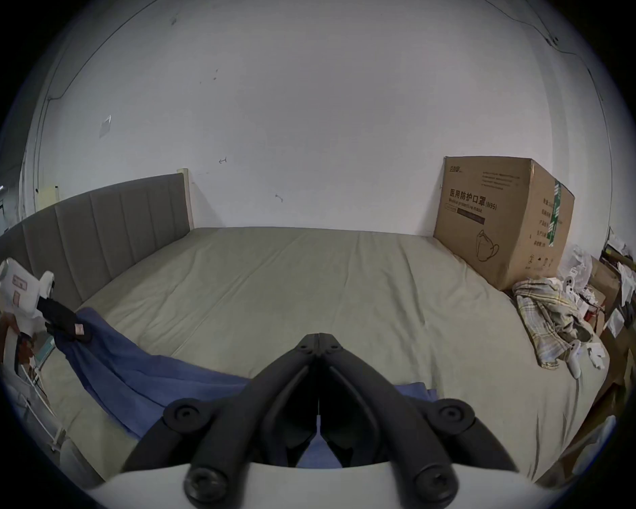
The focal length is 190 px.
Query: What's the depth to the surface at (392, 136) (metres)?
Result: 0.839 metres or so.
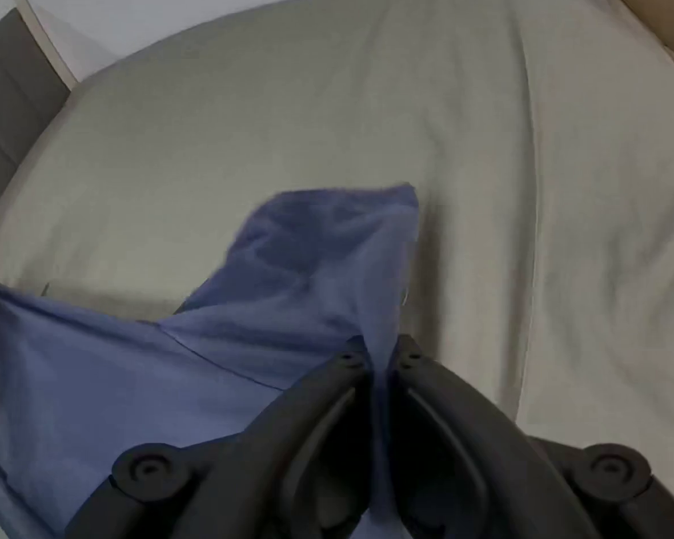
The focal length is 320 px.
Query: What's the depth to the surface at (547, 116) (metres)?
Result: 0.238 metres or so.
